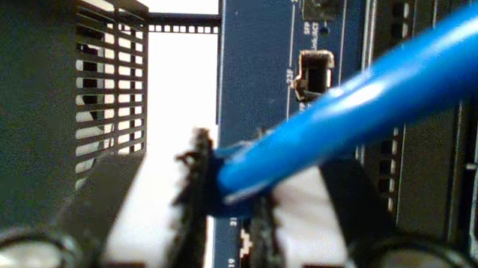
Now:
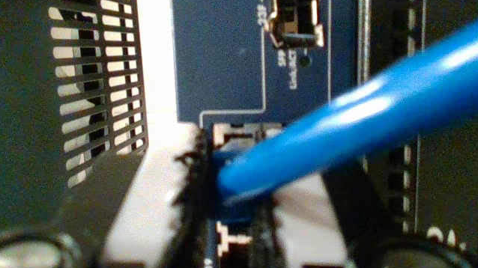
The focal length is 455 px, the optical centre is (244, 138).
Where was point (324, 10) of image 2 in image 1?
[336, 77]
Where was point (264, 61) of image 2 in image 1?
[288, 110]
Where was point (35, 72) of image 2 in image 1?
[59, 99]
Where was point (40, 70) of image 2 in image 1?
[63, 97]
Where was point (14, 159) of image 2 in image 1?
[33, 175]
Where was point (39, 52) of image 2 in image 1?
[64, 80]
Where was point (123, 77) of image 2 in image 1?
[128, 109]
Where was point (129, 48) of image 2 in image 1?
[136, 82]
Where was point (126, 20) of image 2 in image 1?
[137, 57]
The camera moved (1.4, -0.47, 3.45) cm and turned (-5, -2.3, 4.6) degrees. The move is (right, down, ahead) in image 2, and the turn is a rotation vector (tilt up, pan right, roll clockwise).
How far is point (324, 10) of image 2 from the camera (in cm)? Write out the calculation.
Same point in image 1: (336, 77)
Lens distortion: small
With the camera's turn undone = (336, 77) rotated by (5, 2.3, -4.6) degrees = (350, 27)
Shift in x = 350 - 324 = 26 px
Pixels from centre = 350 - 244 = 106 px
Depth = (focal length · move right - pixels from centre · move ahead) / shift = (455 · 1.4 - 106 · 3.45) / 26 = (637 - 365.7) / 26 = 271.3 / 26 = 10.4 cm
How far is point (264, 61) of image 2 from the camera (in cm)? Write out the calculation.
Same point in image 1: (288, 110)
Lens distortion: small
With the camera's turn undone = (288, 110) rotated by (5, 2.3, -4.6) degrees = (303, 65)
Shift in x = 303 - 264 = 39 px
Pixels from centre = 303 - 244 = 59 px
Depth = (focal length · move right - pixels from centre · move ahead) / shift = (455 · 1.4 - 59 · 3.45) / 39 = (637 - 203.55) / 39 = 433.45 / 39 = 11.1 cm
